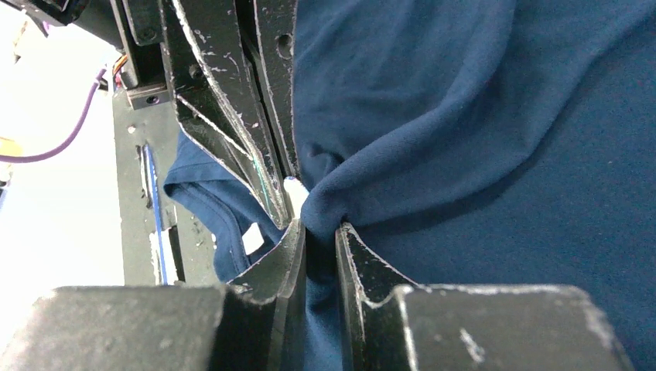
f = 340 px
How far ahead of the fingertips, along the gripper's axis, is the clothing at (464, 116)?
5.2cm
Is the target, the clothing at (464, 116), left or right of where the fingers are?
right
